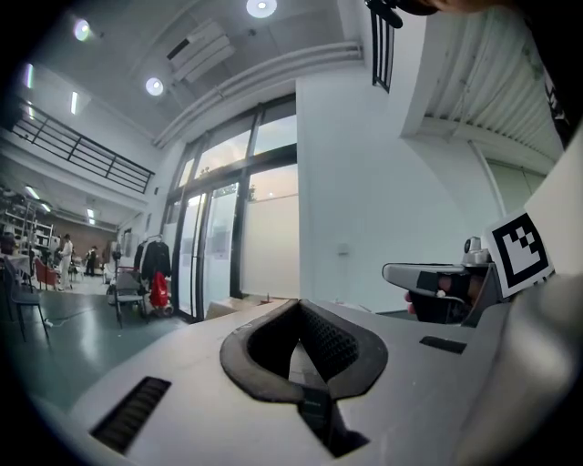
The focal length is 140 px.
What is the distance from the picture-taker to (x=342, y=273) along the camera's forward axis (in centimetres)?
104.8

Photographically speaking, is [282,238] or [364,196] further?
[282,238]

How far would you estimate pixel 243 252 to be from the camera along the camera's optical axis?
5.708 feet

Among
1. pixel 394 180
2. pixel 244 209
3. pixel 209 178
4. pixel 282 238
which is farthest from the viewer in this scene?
pixel 209 178

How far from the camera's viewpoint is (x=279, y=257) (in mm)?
1558

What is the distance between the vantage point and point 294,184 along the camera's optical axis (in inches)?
67.42

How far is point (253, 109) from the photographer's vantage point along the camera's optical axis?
8.455 feet

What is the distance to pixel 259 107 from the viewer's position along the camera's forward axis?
2437 millimetres

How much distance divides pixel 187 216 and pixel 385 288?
129.44 inches

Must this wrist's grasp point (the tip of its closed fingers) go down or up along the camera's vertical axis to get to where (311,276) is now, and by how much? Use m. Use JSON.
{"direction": "down", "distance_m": 0.333}

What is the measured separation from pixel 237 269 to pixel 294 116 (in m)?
2.694

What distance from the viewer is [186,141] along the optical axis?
3150 mm

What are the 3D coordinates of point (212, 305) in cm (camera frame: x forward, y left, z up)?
(115.8, 83.3, -75.9)

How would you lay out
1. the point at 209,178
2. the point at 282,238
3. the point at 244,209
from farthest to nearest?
1. the point at 209,178
2. the point at 244,209
3. the point at 282,238

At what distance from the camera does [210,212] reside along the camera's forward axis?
2.107 m

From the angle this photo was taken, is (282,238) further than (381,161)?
Yes

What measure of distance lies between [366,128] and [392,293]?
64.75 inches

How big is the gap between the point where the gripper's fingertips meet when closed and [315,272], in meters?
1.060

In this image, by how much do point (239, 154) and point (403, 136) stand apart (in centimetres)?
249.7

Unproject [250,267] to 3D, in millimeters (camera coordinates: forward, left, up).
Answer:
(1662, 580, -473)

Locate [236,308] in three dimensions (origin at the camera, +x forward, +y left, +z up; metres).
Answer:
(1.111, 0.548, -0.722)

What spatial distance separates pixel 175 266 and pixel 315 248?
8.810 ft

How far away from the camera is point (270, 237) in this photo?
5.431 feet

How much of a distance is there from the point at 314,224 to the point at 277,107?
2866mm

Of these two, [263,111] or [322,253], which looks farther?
[263,111]

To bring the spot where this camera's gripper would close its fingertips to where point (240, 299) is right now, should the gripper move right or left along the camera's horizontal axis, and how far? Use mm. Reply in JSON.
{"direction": "left", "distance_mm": 628}

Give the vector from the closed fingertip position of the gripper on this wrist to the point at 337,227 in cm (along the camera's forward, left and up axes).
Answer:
(102.5, -34.2, 6.9)
